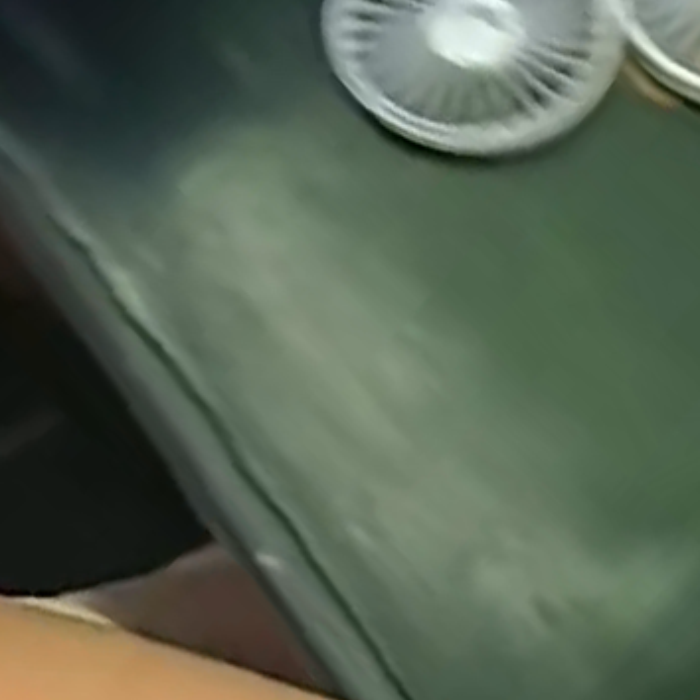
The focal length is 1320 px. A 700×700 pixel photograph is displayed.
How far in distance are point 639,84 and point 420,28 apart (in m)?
0.073

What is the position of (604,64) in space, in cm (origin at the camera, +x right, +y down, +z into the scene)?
(8.0, -9.1, 40.8)

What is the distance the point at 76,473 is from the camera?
3.781 feet

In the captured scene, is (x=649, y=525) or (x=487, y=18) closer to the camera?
(x=649, y=525)

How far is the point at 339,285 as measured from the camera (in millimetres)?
399

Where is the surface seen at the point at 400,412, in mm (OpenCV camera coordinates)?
(15, 18, 382)

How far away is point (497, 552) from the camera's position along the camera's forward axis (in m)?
0.361

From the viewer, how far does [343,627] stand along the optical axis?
1.176ft

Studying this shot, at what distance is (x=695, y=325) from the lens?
39.3cm

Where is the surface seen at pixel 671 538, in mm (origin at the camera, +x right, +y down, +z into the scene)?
(91, 53, 368)

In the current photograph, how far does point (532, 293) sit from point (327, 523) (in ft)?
0.302

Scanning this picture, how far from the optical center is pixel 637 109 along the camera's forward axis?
41.0 cm

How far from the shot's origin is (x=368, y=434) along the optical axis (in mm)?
381

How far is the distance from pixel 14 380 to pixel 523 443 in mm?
828

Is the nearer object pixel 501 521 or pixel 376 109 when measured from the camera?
pixel 501 521

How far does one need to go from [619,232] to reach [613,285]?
0.058 feet

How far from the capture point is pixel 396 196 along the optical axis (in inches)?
16.02

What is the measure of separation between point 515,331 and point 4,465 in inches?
33.19

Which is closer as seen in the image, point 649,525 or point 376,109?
point 649,525

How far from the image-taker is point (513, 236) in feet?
1.312

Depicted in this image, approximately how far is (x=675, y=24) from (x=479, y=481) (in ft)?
0.537
